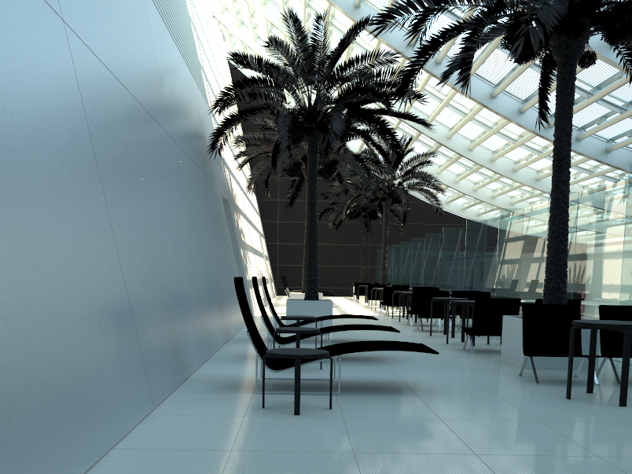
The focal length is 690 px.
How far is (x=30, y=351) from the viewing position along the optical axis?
11.5ft

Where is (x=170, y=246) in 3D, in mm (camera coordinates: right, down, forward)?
(-1777, 118, 8455)

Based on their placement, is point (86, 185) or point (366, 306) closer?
point (86, 185)

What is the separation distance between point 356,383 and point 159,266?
2.50m

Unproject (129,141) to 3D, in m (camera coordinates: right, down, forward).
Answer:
(-1.97, -0.99, 7.44)

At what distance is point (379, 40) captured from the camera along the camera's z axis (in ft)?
71.4

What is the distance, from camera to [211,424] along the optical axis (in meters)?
5.22

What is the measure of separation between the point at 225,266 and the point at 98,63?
7.98 meters

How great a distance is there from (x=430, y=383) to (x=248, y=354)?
3.39m

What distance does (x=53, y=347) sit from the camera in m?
3.85

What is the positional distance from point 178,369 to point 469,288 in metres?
11.7

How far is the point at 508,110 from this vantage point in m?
21.5

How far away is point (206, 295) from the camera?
10.6 m

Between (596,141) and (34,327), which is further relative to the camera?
(596,141)

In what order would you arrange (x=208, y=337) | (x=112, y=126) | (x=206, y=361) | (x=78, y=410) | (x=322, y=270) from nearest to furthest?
(x=78, y=410) → (x=112, y=126) → (x=206, y=361) → (x=208, y=337) → (x=322, y=270)

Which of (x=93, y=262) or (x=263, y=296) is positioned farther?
(x=263, y=296)

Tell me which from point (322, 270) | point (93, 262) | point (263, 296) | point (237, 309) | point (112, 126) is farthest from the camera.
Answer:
point (322, 270)

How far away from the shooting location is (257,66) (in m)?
14.3

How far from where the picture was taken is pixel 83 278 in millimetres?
4714

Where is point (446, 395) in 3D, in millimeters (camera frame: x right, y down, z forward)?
(1326, 1585, 6802)

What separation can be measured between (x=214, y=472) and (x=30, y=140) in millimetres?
2346

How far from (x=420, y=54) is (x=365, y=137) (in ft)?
18.4

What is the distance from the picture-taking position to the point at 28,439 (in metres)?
3.20
